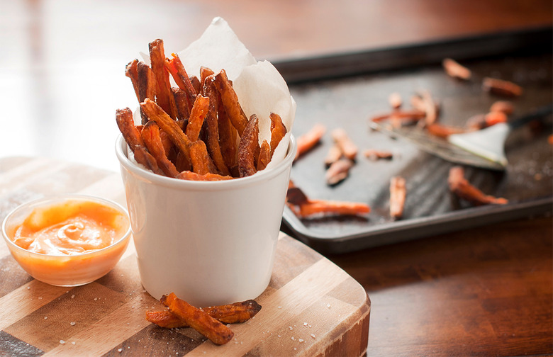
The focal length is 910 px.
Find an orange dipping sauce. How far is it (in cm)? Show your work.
Pixel: (67, 239)
Opposite edges: (6, 240), (130, 236)
Span in the image = √((130 − 6)² + (240 − 236)²) = 124 px
Physical span ≈ 7.0 cm
Depth = focal length × physical span ÷ span in the image = 910 × 7.0 ÷ 124 = 51.4 cm
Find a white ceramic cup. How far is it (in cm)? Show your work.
Pixel: (205, 231)
Opposite edges: (131, 226), (277, 236)
Span in the image = √((277 − 131)² + (236 − 226)²) = 146 px
Physical span ≈ 7.7 cm
Depth = focal length × physical span ÷ span in the image = 910 × 7.7 ÷ 146 = 48.0 cm
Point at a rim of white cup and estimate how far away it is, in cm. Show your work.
Pixel: (203, 185)
Opposite edges: (119, 162), (291, 165)
Span in the image = √((291 − 119)² + (165 − 162)²) = 172 px
Physical span ≈ 8.6 cm
Depth = focal length × physical span ÷ span in the image = 910 × 8.6 ÷ 172 = 45.5 cm
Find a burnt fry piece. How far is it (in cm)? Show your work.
Pixel: (213, 311)
Opposite edges: (147, 319), (259, 309)
Span in the image = √((259 − 147)² + (319 − 309)²) = 112 px
Physical span ≈ 5.9 cm
Depth = focal length × physical span ÷ span in the image = 910 × 5.9 ÷ 112 = 47.9 cm
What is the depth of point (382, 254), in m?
0.615
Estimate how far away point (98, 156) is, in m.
0.745
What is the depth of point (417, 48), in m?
0.976
